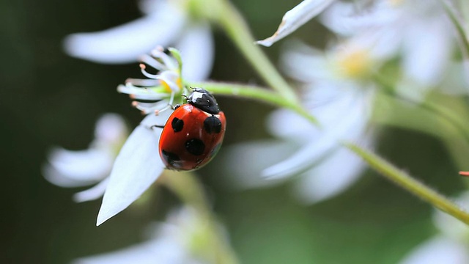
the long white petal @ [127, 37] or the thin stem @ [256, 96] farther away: the long white petal
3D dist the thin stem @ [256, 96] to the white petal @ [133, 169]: 1.1 centimeters
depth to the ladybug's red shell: 7.7 centimeters
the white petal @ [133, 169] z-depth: 7.2 centimeters
